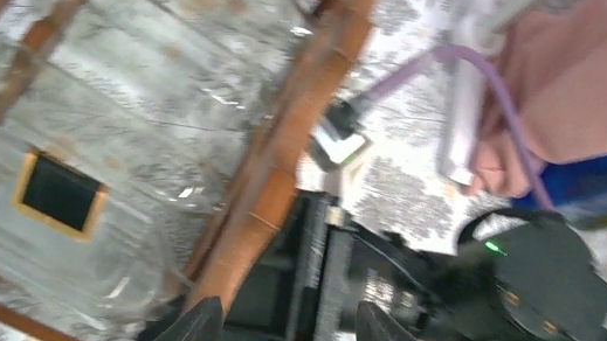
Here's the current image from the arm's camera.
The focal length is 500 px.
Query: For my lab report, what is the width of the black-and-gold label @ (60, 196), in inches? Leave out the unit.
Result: 1.7
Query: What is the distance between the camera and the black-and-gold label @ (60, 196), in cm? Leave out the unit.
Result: 25.5
